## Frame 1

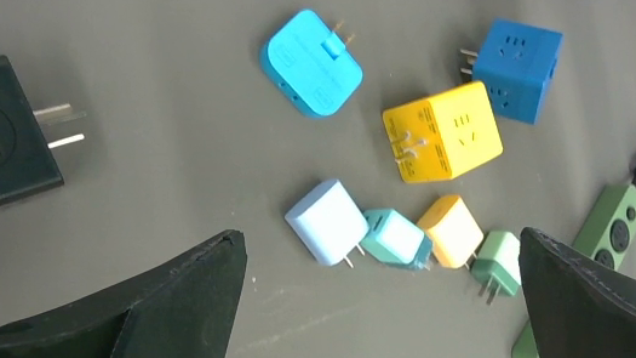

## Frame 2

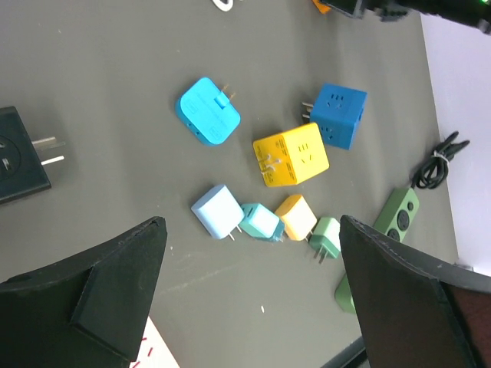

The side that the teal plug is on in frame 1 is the right.
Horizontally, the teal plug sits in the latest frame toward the right.
